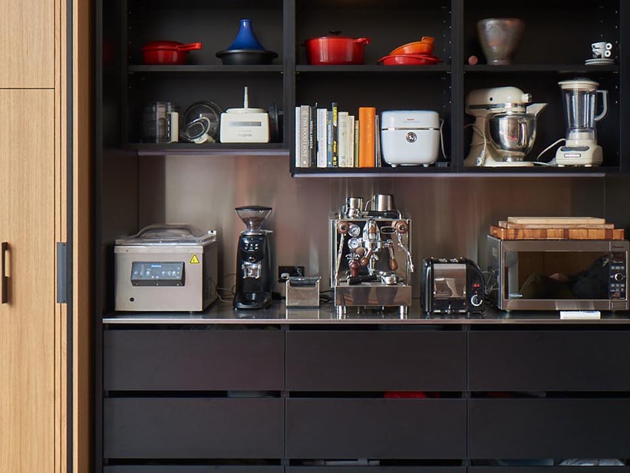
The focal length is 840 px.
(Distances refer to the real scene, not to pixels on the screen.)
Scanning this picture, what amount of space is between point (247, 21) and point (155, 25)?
44cm

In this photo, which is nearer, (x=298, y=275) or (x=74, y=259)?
(x=74, y=259)

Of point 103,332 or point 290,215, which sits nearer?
point 103,332

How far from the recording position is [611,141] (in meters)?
3.10

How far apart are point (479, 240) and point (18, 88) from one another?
1.84m

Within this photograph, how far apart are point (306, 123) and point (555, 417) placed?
1326mm

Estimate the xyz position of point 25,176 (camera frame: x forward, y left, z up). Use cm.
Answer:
(271, 95, 20)

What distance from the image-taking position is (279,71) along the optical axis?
3.11 metres

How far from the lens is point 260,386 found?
9.61ft

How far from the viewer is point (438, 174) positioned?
9.96ft

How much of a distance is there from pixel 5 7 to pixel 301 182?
1.33 metres

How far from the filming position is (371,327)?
295 centimetres

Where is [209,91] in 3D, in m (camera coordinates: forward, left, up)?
(3.34, 0.43, 0.58)

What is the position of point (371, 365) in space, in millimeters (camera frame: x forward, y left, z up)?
(2945, -192, -437)

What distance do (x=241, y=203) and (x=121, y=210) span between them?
1.64 feet

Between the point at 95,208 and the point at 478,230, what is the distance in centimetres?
151

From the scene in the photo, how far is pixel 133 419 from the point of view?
115 inches

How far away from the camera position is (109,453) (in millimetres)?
2928

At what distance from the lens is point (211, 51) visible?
3317mm

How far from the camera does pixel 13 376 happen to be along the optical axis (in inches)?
109

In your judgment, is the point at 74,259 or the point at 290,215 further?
the point at 290,215
